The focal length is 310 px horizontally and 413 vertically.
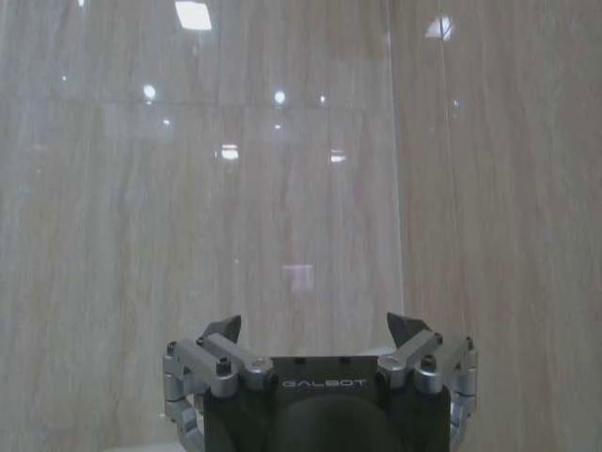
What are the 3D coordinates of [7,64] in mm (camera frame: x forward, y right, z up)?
(766, -747, 314)

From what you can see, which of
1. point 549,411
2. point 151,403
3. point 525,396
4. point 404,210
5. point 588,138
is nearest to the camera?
point 588,138

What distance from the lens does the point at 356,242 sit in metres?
0.791

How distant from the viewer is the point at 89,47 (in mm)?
788

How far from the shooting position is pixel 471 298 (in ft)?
1.739

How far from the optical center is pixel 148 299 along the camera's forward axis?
727 millimetres

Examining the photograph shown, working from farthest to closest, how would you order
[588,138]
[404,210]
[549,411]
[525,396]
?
[404,210] > [525,396] > [549,411] > [588,138]

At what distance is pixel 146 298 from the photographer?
72.7cm

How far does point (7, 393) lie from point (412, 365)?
91.8 cm

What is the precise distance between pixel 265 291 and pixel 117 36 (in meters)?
0.640

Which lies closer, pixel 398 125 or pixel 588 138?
pixel 588 138

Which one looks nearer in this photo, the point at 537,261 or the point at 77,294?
the point at 537,261

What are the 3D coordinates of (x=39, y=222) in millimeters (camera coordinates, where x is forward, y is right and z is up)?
(728, -638, 15)

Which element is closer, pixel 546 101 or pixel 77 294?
pixel 546 101

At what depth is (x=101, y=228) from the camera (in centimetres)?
73.8

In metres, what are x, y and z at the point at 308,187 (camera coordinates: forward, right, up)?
(0.798, 0.015, 0.085)

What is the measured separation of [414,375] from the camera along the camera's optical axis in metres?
0.132

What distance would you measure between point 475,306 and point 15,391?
968 millimetres

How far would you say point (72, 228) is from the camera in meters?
0.732

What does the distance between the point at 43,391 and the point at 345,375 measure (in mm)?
847

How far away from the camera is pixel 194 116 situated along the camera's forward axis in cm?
79.2

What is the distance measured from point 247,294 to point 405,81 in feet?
1.873

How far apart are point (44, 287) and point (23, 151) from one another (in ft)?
0.868
